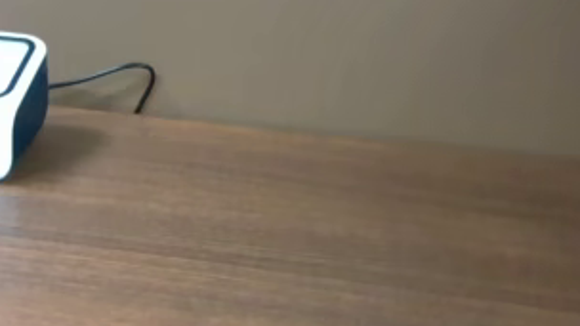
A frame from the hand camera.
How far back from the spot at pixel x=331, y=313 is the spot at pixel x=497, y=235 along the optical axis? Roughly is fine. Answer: approximately 0.11m
